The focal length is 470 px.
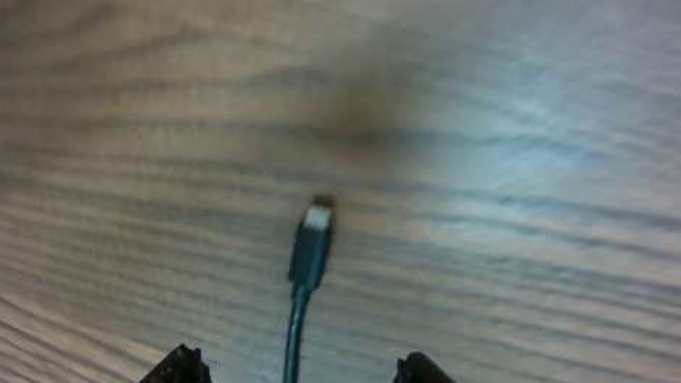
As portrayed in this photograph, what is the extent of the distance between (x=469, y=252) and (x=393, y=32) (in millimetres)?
77

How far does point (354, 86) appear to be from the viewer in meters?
0.16

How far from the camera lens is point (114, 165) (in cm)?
17.2

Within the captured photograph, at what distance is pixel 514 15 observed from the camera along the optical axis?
0.506ft

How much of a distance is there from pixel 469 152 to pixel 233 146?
8.0 centimetres

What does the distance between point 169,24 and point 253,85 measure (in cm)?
3.9

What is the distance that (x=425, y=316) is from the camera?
0.16 metres

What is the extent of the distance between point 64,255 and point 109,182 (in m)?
0.04

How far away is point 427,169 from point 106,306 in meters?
0.13

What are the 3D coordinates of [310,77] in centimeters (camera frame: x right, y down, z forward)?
(-1.0, -3.9, 16.2)

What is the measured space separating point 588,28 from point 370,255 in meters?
0.10

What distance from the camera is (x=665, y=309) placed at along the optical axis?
0.506 feet

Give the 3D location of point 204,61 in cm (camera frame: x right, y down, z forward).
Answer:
(-4.9, -4.6, 16.6)

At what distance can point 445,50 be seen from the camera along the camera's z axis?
0.16m

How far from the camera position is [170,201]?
17.0 centimetres

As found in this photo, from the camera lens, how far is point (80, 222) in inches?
6.86

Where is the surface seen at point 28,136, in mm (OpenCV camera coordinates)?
(-121, -22, 175)

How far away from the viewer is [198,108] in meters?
0.17

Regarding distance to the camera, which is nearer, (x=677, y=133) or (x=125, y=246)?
(x=677, y=133)

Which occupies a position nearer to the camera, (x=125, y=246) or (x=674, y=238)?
(x=674, y=238)
